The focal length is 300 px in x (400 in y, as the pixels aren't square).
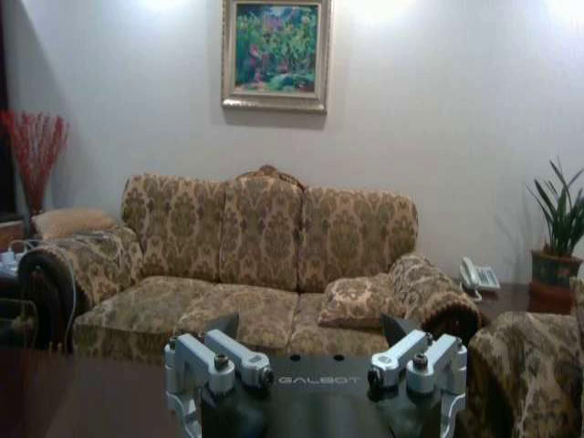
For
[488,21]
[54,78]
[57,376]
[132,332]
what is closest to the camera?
[57,376]

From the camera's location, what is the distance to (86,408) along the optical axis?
845 mm

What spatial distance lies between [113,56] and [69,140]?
24.78 inches

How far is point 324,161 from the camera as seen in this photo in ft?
7.20

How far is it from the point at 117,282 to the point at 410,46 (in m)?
2.22

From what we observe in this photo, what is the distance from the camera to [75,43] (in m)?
2.29

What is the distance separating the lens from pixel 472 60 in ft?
6.67

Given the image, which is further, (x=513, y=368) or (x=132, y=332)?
(x=132, y=332)

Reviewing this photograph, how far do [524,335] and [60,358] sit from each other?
1642mm

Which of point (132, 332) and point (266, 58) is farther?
point (266, 58)

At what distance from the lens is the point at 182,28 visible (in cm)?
220.1

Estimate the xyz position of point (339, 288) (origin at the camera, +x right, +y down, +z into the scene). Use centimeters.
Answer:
(24.9, 27.1, 163.3)

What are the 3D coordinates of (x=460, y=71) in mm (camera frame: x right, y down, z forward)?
(1146, -783, 2046)

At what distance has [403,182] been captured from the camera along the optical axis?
2.15 metres

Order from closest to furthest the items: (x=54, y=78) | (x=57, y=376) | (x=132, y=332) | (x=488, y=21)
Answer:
(x=57, y=376)
(x=132, y=332)
(x=488, y=21)
(x=54, y=78)

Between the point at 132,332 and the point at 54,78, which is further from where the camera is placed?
the point at 54,78

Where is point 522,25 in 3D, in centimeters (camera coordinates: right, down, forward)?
(152.7, -99.3, 198.4)

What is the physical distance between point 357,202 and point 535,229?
4.372 feet

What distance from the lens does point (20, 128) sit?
217.0cm

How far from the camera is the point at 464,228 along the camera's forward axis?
2.15 metres

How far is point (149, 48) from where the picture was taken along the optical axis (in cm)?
223.9

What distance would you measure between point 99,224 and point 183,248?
627mm

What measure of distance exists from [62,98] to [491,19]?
319.7cm
